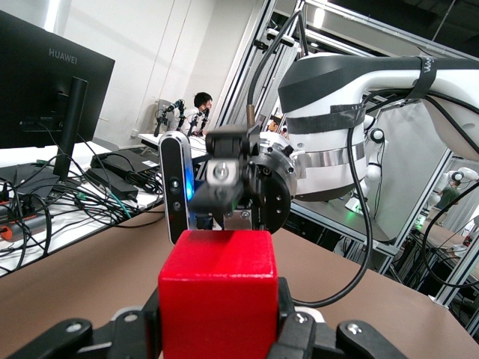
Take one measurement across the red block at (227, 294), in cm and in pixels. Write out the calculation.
Physical size ≈ 4.6 cm
Opposite edges: (159, 294), (277, 294)
Size in pixels = 277 - 159 = 118 px
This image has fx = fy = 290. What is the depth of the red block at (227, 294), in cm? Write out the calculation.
Depth = focal length × physical size / size in pixels = 290 × 4.6 / 118 = 11.3 cm
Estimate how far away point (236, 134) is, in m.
0.17
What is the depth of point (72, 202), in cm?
83.4
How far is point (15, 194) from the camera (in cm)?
67.0
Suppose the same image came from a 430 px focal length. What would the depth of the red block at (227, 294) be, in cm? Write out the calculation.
Depth = focal length × physical size / size in pixels = 430 × 4.6 / 118 = 16.8 cm
